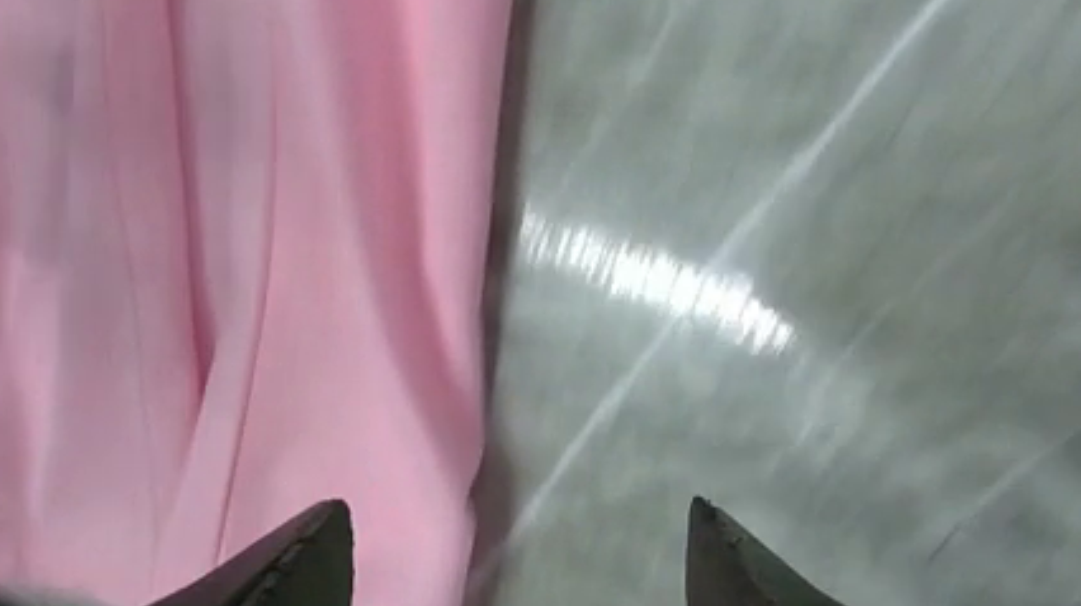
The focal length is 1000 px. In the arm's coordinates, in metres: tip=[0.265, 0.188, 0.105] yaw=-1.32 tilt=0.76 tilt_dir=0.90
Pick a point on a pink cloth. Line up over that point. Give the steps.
Pink cloth: at (206, 24)
Going straight down, the gripper lands at: (733, 381)
Gap right in the image ≈ -0.153 m
Gap up in the image ≈ 0.081 m
Image right, in the arm's axes = (cos(yaw), sin(yaw)) = (cos(-1.32), sin(-1.32)) = (0.248, -0.969)
Image up, in the arm's axes = (-sin(yaw), cos(yaw)) = (0.969, 0.248)
Move = gap right * image right + gap up * image up = -0.153 * (0.248, -0.969) + 0.081 * (0.969, 0.248) = (0.041, 0.168) m
Goal = tip + move = (0.265, 0.188) + (0.041, 0.168) = (0.306, 0.356) m
Distance to move = sqrt(0.041^2 + 0.168^2) = 0.173 m
Already lined up (within 0.02 m)? 0.173 >= 0.02, so no
